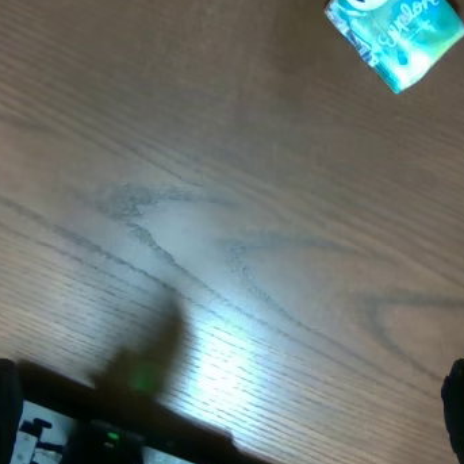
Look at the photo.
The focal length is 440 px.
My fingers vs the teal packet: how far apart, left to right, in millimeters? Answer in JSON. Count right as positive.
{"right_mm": 107}

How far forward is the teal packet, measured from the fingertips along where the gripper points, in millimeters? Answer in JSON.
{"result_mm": 226}

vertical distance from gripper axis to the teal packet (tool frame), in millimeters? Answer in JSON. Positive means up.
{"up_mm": 68}

